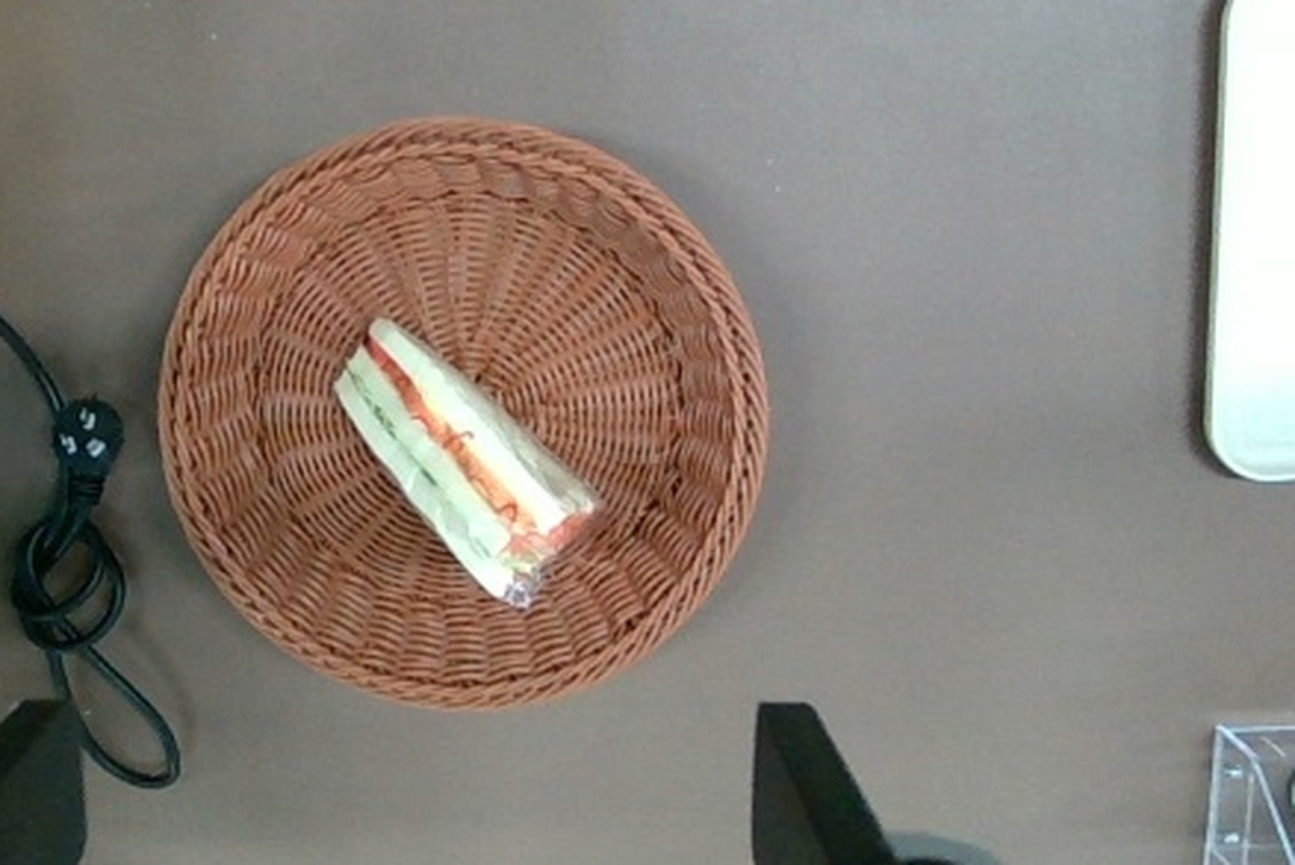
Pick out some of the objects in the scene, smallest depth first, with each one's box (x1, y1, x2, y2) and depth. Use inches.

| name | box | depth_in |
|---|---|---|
| wrapped sandwich | [336, 319, 596, 608] | 19.5 |
| brown wicker basket | [159, 118, 767, 709] | 22.5 |

